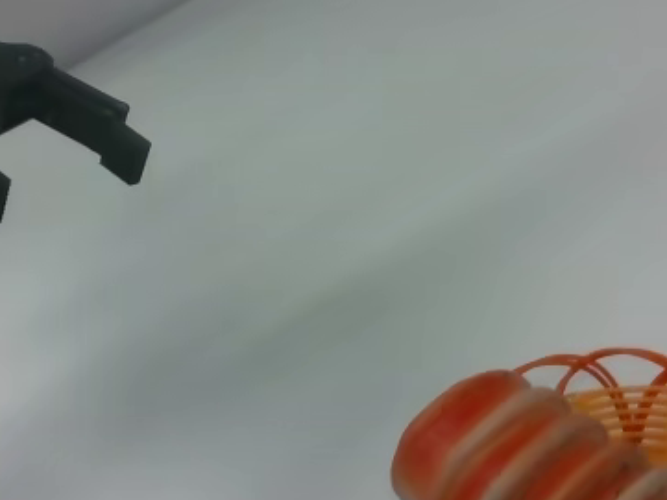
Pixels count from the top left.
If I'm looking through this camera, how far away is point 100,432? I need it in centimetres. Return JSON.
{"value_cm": 51.4}
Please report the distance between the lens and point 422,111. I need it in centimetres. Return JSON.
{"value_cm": 63.1}
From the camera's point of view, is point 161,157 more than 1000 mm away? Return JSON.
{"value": false}
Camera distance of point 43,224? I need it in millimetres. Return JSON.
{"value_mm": 698}
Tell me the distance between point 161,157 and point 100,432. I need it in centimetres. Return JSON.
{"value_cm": 24.0}
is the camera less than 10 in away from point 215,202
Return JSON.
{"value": false}
